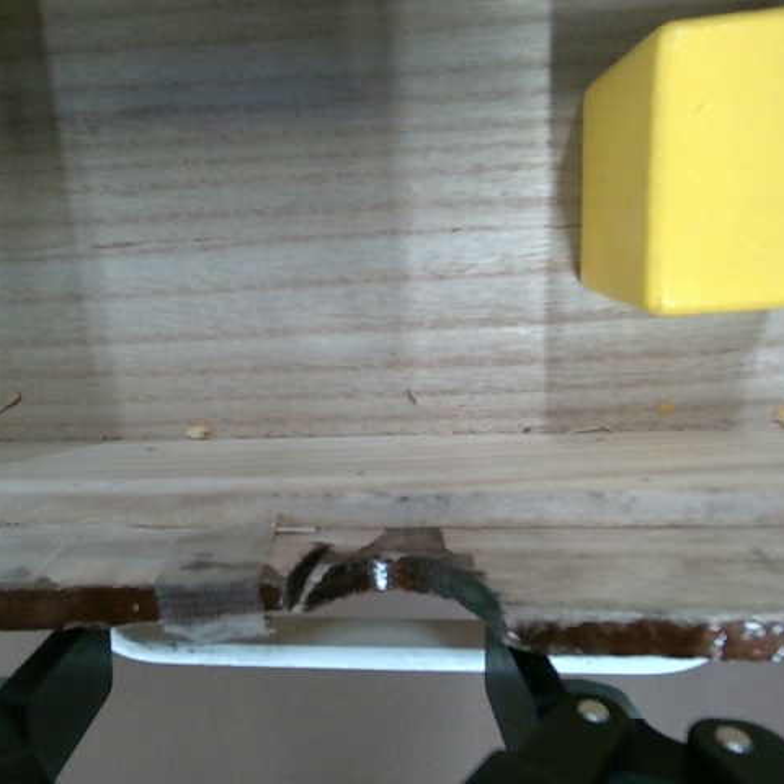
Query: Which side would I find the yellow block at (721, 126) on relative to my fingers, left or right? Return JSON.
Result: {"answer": "right"}
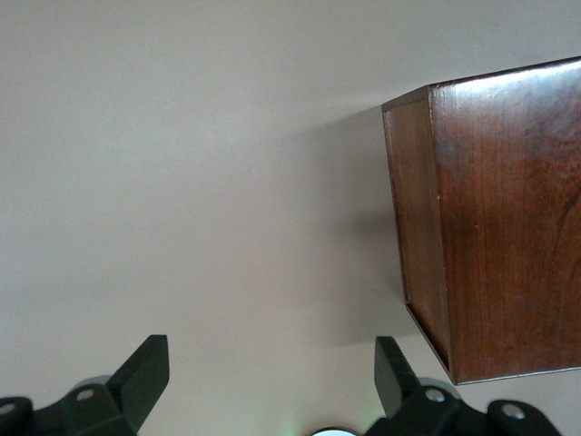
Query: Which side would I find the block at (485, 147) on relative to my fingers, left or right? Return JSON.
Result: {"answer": "right"}
